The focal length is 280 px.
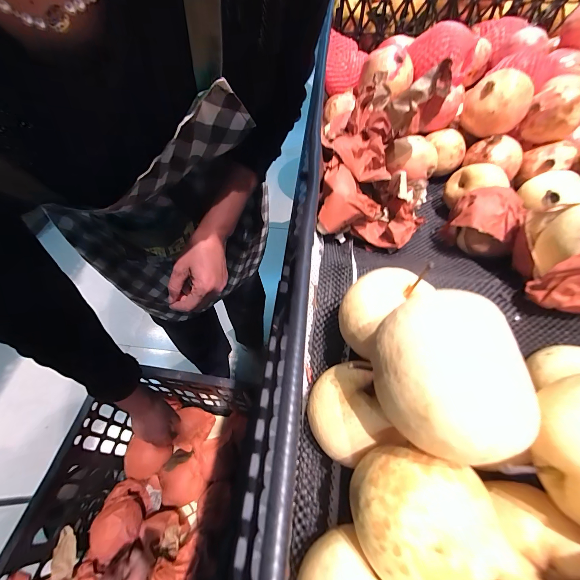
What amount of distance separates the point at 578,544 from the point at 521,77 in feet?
1.802

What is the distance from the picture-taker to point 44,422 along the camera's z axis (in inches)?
39.38

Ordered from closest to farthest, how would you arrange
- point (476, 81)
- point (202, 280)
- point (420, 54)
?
point (202, 280)
point (420, 54)
point (476, 81)

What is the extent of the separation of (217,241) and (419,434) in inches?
12.62

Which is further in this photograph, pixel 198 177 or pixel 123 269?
pixel 123 269

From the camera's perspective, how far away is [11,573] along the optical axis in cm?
40.9

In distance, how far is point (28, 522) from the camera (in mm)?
429

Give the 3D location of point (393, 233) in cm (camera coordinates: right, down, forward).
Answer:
(13.5, -7.4, 36.8)

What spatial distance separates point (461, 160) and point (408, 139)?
0.361 ft

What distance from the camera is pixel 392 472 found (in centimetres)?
16.9

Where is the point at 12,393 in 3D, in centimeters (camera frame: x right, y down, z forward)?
(-104.6, 38.9, 105.7)

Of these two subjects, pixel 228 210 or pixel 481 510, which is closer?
pixel 481 510

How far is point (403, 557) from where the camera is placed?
147mm

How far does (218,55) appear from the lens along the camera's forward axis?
20.8 centimetres

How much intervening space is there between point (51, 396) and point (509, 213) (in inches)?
56.74

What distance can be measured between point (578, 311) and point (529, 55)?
0.427m

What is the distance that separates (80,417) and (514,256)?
729mm

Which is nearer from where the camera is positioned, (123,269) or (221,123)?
(221,123)

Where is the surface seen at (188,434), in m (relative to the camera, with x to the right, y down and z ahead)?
(-0.238, 0.339, 0.658)

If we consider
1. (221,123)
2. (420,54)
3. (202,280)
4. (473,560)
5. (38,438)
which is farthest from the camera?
(38,438)

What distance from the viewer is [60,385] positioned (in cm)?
106.9

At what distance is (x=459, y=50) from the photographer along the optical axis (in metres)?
0.445

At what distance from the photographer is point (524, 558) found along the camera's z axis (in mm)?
168
